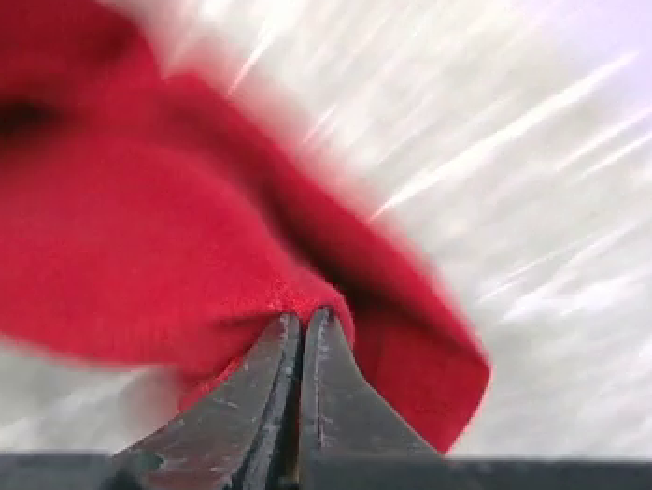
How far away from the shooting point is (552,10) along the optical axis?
1.832 ft

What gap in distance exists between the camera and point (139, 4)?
1.575 feet

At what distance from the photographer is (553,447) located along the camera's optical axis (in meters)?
0.521

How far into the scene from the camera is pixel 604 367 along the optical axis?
1.764 ft

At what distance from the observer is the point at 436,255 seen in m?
0.514

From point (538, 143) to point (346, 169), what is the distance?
0.151m

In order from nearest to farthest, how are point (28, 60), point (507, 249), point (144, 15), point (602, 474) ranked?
point (602, 474) < point (28, 60) < point (144, 15) < point (507, 249)

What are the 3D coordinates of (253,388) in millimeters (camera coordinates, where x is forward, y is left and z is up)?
(100, 10, -19)

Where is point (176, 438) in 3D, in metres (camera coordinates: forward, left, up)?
(0.083, 0.017, -0.022)

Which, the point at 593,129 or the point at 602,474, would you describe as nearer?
the point at 602,474

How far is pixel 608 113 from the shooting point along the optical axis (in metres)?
0.561

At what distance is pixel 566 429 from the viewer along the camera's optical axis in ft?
1.722

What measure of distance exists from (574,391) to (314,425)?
1.592ft

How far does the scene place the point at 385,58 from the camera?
520 mm

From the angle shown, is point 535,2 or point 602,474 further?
point 535,2

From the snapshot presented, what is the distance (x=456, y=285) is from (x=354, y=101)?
14.6cm

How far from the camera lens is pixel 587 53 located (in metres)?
0.562

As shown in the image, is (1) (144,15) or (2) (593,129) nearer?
(1) (144,15)

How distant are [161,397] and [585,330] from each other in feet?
0.997

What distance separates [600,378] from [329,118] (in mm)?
272

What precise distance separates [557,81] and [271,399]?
51.2cm

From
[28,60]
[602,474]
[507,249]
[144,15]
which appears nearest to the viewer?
[602,474]

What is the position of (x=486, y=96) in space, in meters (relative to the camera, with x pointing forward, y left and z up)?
(0.537, -0.118, 0.109)
